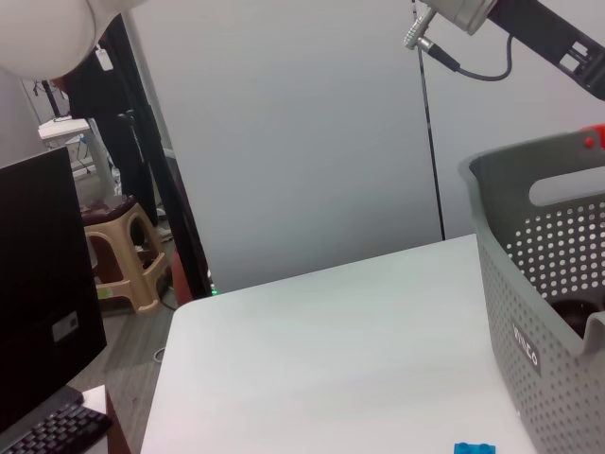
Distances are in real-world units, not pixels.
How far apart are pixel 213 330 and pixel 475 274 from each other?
1.113ft

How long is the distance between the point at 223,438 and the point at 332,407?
10.6 centimetres

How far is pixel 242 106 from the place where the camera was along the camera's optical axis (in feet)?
2.811

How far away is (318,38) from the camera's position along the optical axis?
0.822m

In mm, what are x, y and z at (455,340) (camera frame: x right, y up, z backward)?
(153, -115, -600)

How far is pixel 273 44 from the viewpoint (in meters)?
0.825

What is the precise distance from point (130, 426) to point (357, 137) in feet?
4.725

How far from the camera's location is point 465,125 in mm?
866

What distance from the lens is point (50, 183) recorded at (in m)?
0.833

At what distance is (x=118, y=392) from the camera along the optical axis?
6.861ft

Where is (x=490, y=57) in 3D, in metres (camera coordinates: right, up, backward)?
(0.258, 0.246, -0.819)

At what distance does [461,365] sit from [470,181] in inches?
7.80

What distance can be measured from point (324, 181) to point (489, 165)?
0.405 m

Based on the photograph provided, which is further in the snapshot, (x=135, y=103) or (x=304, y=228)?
(x=135, y=103)

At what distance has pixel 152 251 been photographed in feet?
9.591

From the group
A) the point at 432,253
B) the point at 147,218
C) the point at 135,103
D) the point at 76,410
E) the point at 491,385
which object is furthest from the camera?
the point at 147,218

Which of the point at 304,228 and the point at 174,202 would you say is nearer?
the point at 304,228

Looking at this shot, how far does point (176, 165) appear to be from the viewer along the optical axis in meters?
0.907

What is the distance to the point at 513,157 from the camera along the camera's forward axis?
0.526m

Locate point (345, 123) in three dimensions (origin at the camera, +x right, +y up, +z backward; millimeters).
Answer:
(56, 163, -870)

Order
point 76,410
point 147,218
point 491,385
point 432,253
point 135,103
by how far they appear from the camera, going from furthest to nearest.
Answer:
point 147,218 > point 135,103 > point 76,410 > point 432,253 > point 491,385

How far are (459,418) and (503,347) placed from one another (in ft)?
0.237

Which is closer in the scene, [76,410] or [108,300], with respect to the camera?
[76,410]
